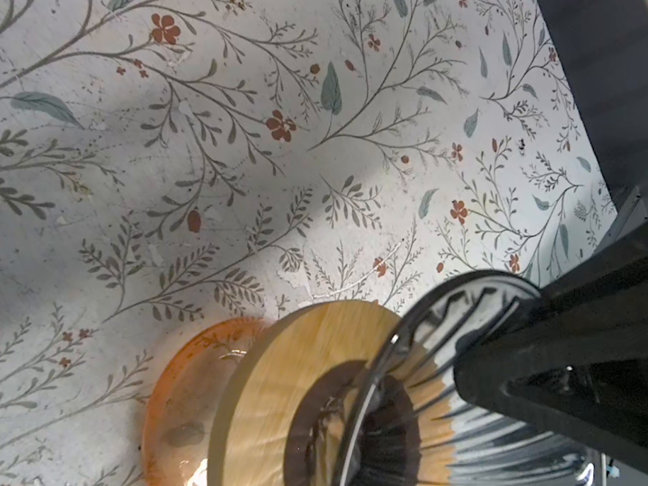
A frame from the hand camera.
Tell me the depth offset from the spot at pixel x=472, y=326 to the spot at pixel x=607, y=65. approx. 16.3 inches
